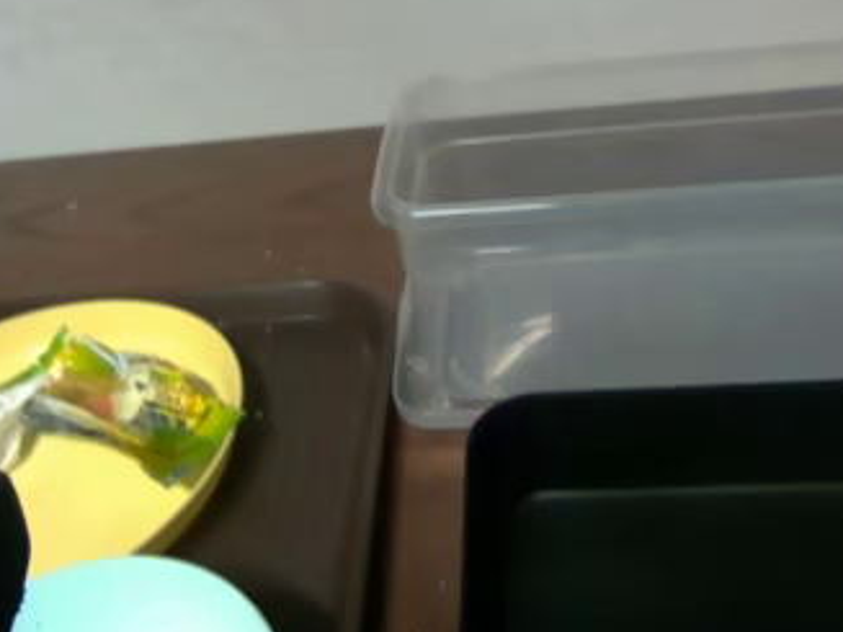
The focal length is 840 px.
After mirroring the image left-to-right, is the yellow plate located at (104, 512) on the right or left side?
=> right
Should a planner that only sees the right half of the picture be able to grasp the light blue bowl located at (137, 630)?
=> no
